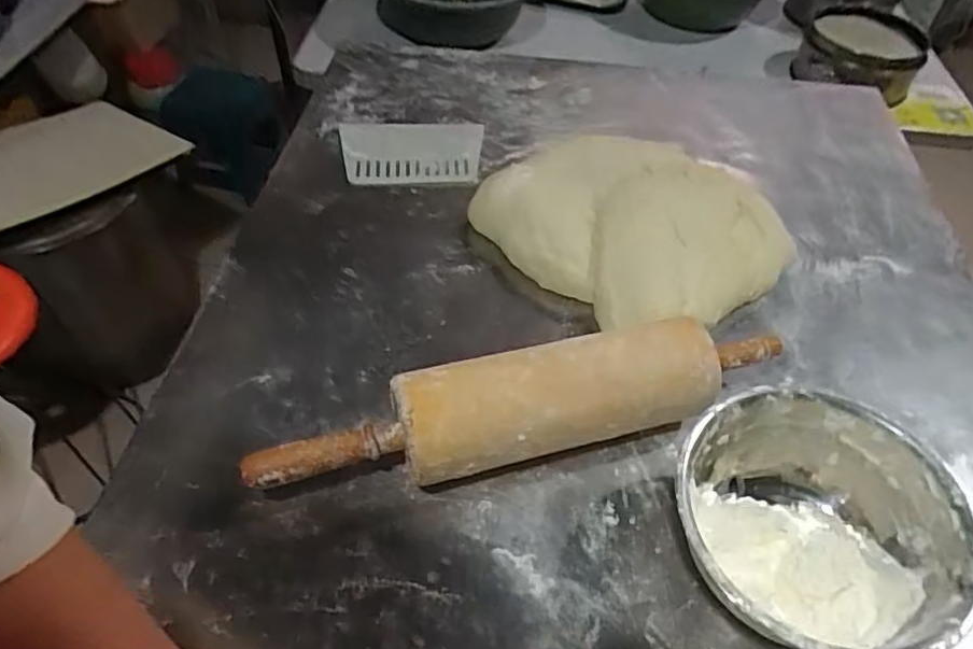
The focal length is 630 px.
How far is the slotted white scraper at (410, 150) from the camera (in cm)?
65.8
